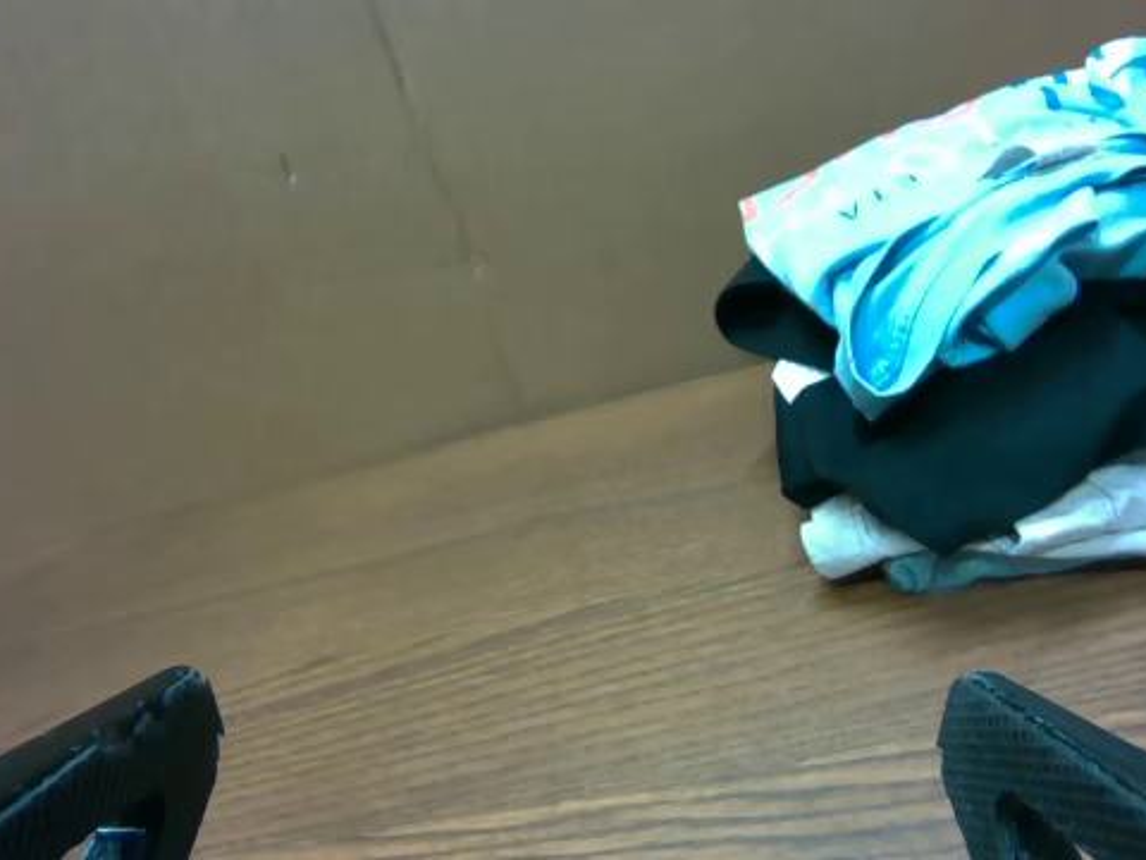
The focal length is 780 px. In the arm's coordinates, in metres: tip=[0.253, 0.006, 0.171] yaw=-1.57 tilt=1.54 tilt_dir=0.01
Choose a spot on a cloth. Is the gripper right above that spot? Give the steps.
Cloth: pixel (1080, 180)
Going straight down, the gripper lands: below the image
Offset right in the image ≈ 0.192 m
Offset up in the image ≈ 0.242 m
Image right, in the arm's axes = (cos(yaw), sin(yaw)) = (cos(-1.57), sin(-1.57)) = (0.001, -1.000)
Image up, in the arm's axes = (-sin(yaw), cos(yaw)) = (1.000, 0.001)
Move = offset right × image right + offset up × image up = 0.192 × (0.001, -1.000) + 0.242 × (1.000, 0.001) = (0.242, -0.192) m
Goal = tip + move = (0.253, 0.006) + (0.242, -0.192) = (0.495, -0.186) m
Length of the move = √(0.242² + (-0.192)²) = 0.309 m
Lined up (within 0.02 m)? 0.309 ≥ 0.02, so no
